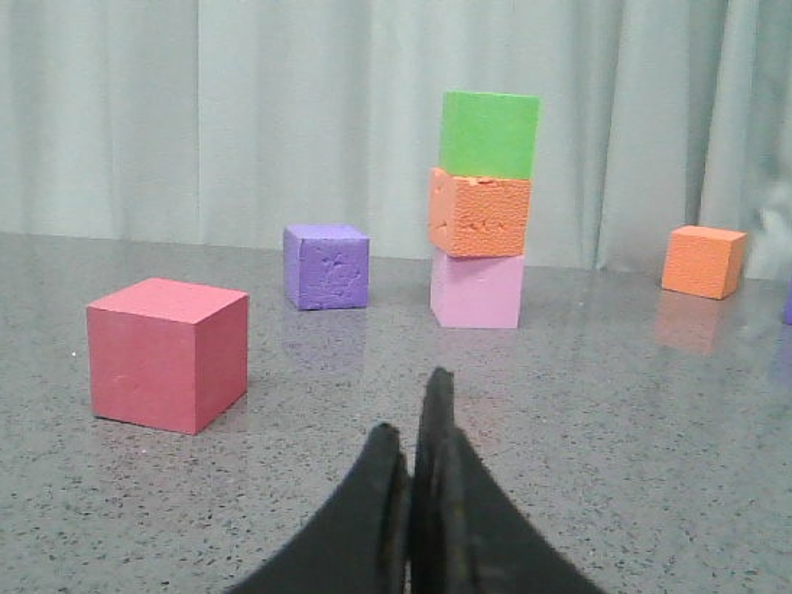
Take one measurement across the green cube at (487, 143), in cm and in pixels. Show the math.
Physical size ≈ 5.8 cm
Edge pixels: (486, 176), (491, 93)
Size in the image = √((491 − 486)² + (176 − 93)²) = 83 px
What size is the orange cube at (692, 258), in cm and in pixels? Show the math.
Physical size ≈ 7.3 cm
Edge pixels: (666, 254), (740, 267)
Size in the image = √((740 − 666)² + (267 − 254)²) = 75 px
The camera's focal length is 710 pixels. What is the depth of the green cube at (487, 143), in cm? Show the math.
Depth = focal length × physical size ÷ size in the image = 710 × 5.8 ÷ 83 = 49.6 cm
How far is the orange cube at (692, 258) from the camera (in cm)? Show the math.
Depth = focal length × physical size ÷ size in the image = 710 × 7.3 ÷ 75 = 69.1 cm
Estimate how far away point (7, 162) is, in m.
0.76
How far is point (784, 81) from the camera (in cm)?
76.4
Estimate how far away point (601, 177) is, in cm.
78.2
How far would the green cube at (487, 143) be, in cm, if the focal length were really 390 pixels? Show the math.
Depth = focal length × physical size ÷ size in the image = 390 × 5.8 ÷ 83 = 27.3 cm
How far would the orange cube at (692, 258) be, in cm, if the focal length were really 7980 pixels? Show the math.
Depth = focal length × physical size ÷ size in the image = 7980 × 7.3 ÷ 75 = 776.7 cm
